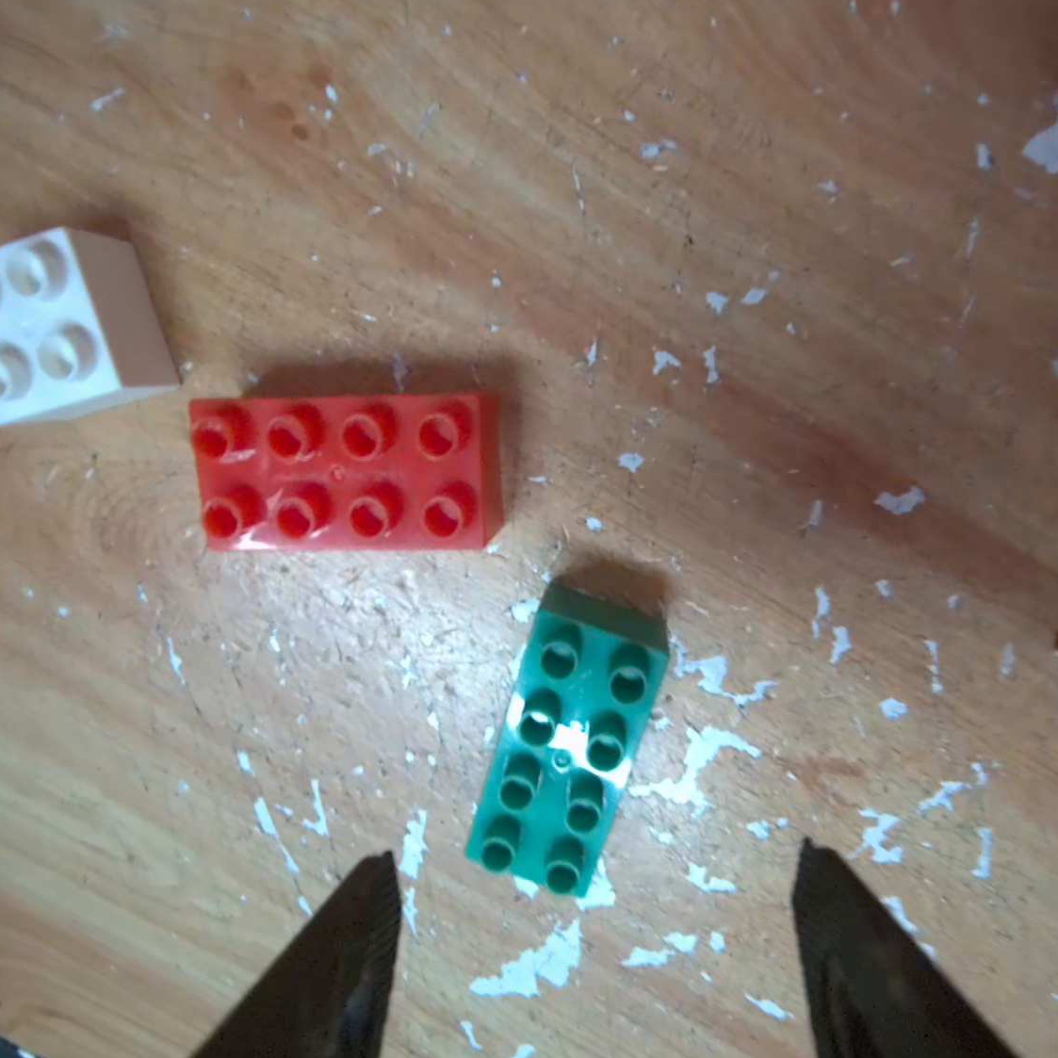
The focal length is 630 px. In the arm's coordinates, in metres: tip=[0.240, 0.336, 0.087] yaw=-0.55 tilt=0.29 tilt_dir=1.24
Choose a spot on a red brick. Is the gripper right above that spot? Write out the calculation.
Red brick: at (349, 476)
Spot straight below the gripper: (614, 729)
Gap right in the image ≈ -0.057 m
Gap up in the image ≈ 0.052 m
Image right, in the arm's axes = (cos(yaw), sin(yaw)) = (cos(-0.55), sin(-0.55)) = (0.853, -0.523)
Image up, in the arm's axes = (-sin(yaw), cos(yaw)) = (0.523, 0.853)
Move = gap right × image right + gap up × image up = -0.057 × (0.853, -0.523) + 0.052 × (0.523, 0.853) = (-0.021, 0.074) m
Goal = tip + move = (0.240, 0.336) + (-0.021, 0.074) = (0.219, 0.410) m
Length of the move = √((-0.021)² + 0.074²) = 0.077 m
Lined up (within 0.02 m)? 0.077 ≥ 0.02, so no
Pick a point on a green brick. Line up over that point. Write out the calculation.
Green brick: at (572, 750)
Spot straight below the gripper: (614, 729)
Gap right in the image ≈ -0.010 m
Gap up in the image ≈ -0.007 m
Image right, in the arm's axes = (cos(yaw), sin(yaw)) = (cos(-0.55), sin(-0.55)) = (0.853, -0.523)
Image up, in the arm's axes = (-sin(yaw), cos(yaw)) = (0.523, 0.853)
Move = gap right × image right + gap up × image up = -0.010 × (0.853, -0.523) + (-0.007) × (0.523, 0.853) = (-0.012, -0.001) m
Goal = tip + move = (0.240, 0.336) + (-0.012, -0.001) = (0.228, 0.335) m
Length of the move = √((-0.012)² + (-0.001)²) = 0.012 m
Already lined up (within 0.02 m)? 0.012 < 0.02, so yes
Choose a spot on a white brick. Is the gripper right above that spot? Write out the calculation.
White brick: at (50, 322)
Spot straight below the gripper: (614, 729)
Gap right in the image ≈ -0.120 m
Gap up in the image ≈ 0.081 m
Image right, in the arm's axes = (cos(yaw), sin(yaw)) = (cos(-0.55), sin(-0.55)) = (0.853, -0.523)
Image up, in the arm's axes = (-sin(yaw), cos(yaw)) = (0.523, 0.853)
Move = gap right × image right + gap up × image up = -0.120 × (0.853, -0.523) + 0.081 × (0.523, 0.853) = (-0.060, 0.132) m
Goal = tip + move = (0.240, 0.336) + (-0.060, 0.132) = (0.180, 0.468) m
Length of the move = √((-0.060)² + 0.132²) = 0.145 m
Lined up (within 0.02 m)? 0.145 ≥ 0.02, so no
